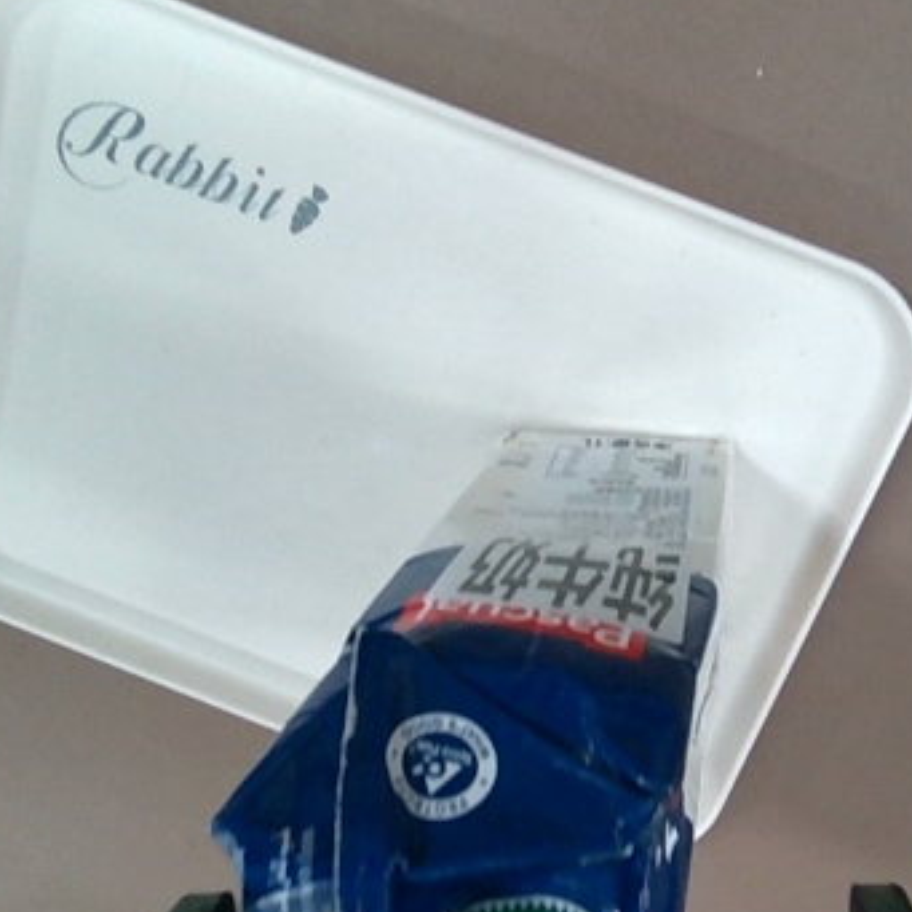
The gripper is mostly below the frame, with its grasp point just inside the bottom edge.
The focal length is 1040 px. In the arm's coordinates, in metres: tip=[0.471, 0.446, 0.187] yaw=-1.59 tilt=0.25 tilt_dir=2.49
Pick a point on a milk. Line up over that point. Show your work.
Milk: at (528, 768)
Spot straight below the gripper: (545, 905)
Error right in the picture ~ -0.002 m
Error up in the picture ~ 0.022 m
Picture right, in the arm's axes = (cos(yaw), sin(yaw)) = (cos(-1.59), sin(-1.59)) = (-0.019, -1.000)
Picture up, in the arm's axes = (-sin(yaw), cos(yaw)) = (1.000, -0.019)
Move = error right * picture right + error up * picture up = -0.002 * (-0.019, -1.000) + 0.022 * (1.000, -0.019) = (0.022, 0.002) m
New position = tip + move = (0.471, 0.446) + (0.022, 0.002) = (0.493, 0.448) m
Length of the move = sqrt(0.022**2 + 0.002**2) = 0.022 m
Lined up to begin with (within 0.02 m)? 0.022 >= 0.02, so no
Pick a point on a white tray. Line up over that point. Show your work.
White tray: at (209, 391)
Spot straight below the gripper: (545, 905)
Error right in the picture ~ -0.147 m
Error up in the picture ~ 0.046 m
Picture right, in the arm's axes = (cos(yaw), sin(yaw)) = (cos(-1.59), sin(-1.59)) = (-0.019, -1.000)
Picture up, in the arm's axes = (-sin(yaw), cos(yaw)) = (1.000, -0.019)
Move = error right * picture right + error up * picture up = -0.147 * (-0.019, -1.000) + 0.046 * (1.000, -0.019) = (0.049, 0.146) m
New position = tip + move = (0.471, 0.446) + (0.049, 0.146) = (0.520, 0.592) m
Length of the move = sqrt(0.049**2 + 0.146**2) = 0.154 m
Lined up to begin with (within 0.02 m)? 0.154 >= 0.02, so no
